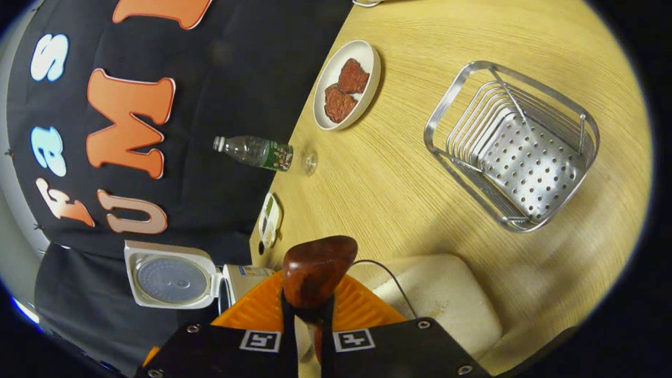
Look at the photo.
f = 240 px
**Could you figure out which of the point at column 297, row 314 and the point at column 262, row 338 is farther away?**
point at column 297, row 314

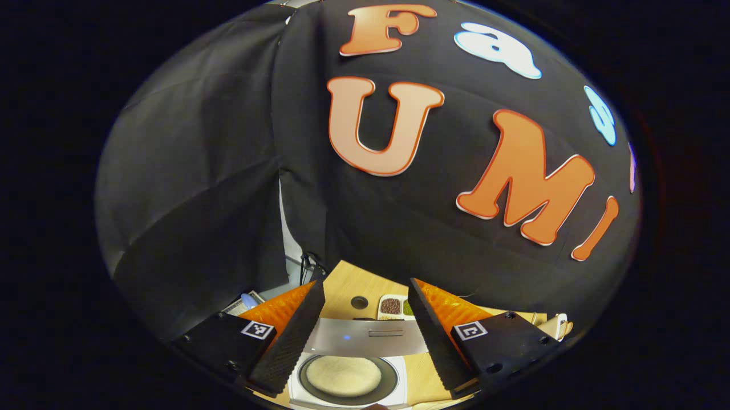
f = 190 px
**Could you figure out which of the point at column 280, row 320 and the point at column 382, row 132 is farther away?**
point at column 382, row 132

